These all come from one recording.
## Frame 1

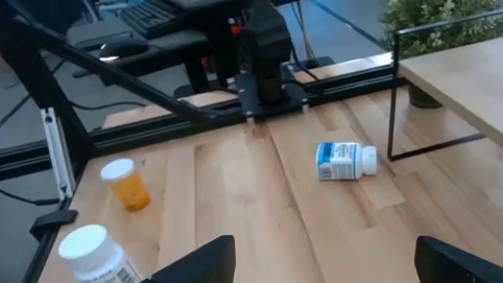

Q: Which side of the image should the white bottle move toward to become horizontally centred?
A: left
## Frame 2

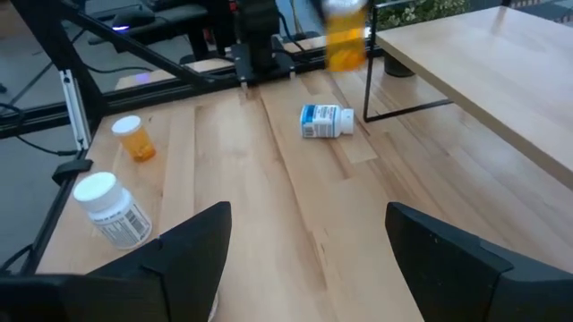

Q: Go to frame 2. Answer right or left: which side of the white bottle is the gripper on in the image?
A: right
